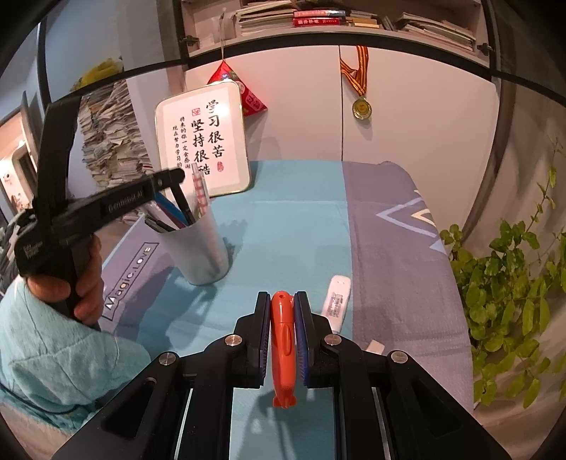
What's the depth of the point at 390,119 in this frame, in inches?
About 20.1 in.

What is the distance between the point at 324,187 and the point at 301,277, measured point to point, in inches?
~8.6 in

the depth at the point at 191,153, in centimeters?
Close to 39.3 cm.

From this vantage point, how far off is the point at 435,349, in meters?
Roughly 0.169 m.

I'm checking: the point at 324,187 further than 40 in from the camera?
no

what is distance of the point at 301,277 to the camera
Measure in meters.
Maybe 0.266 m.

